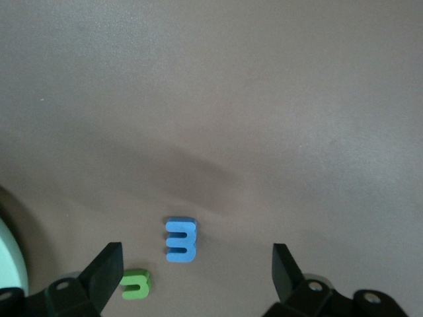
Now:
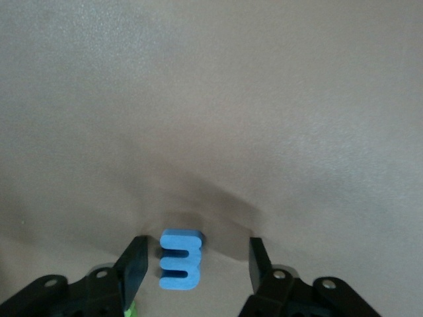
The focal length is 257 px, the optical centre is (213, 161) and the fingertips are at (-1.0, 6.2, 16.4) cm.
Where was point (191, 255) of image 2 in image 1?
[188, 236]
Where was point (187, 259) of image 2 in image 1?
[186, 239]
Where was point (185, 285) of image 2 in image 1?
[185, 258]
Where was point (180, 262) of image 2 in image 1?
[181, 241]
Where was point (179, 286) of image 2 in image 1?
[181, 260]
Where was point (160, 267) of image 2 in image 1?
[167, 245]
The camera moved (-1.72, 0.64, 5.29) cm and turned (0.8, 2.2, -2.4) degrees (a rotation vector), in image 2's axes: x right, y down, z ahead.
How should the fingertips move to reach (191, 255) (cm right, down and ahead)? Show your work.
Same point in image 1: (188, 236)
Lens distortion: small
Corrected for the turn = (188, 236) rotated by (-0.8, -2.2, 2.4) degrees = (175, 239)
Parallax in x = 175 − 191 = -16 px
Pixels from centre = 175 − 213 = -38 px
Depth = (focal length × move right − pixels from centre × move ahead) ÷ parallax = (257 × (-1.72) − (-38) × 5.29) ÷ (-16) = (-442.04 − (-201.02)) ÷ (-16) = -241.02 ÷ (-16) = 15.1 cm
Right of the camera = (x − centre x) × depth ÷ focal length = (191 − 213) × 15.1 ÷ 257 = -1.3 cm
Down from the camera = (y − centre y) × depth ÷ focal length = (255 − 161) × 15.1 ÷ 257 = 5.5 cm
From the fingertips = (right, down, depth) − fingertips = (-1.3, 5.5, 15.1) − (-1.0, 6.2, 16.4) = (-0.3, -0.7, -1.3) cm
If I closed now, would that point be between the fingertips? yes
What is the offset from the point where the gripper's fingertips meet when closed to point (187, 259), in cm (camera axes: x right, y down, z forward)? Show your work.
Same point in image 1: (186, 239)
Lens distortion: small
Corrected for the turn = (186, 239) rotated by (-0.8, -2.2, 2.4) degrees = (172, 242)
Parallax in y = 242 − 259 = -17 px
Pixels from centre = 242 − 161 = 81 px
Depth = (focal length × move down − pixels from centre × move ahead) ÷ parallax = (257 × 0.64 − 81 × 5.29) ÷ (-17) = (164.48 − 428.49) ÷ (-17) = -264.01 ÷ (-17) = 15.5 cm
Right of the camera = (x − centre x) × depth ÷ focal length = (187 − 213) × 15.5 ÷ 257 = -1.6 cm
Down from the camera = (y − centre y) × depth ÷ focal length = (259 − 161) × 15.5 ÷ 257 = 5.9 cm
From the fingertips = (right, down, depth) − fingertips = (-1.6, 5.9, 15.5) − (-1.0, 6.2, 16.4) = (-0.6, -0.3, -0.9) cm
If I closed now, would that point be between the fingertips? yes
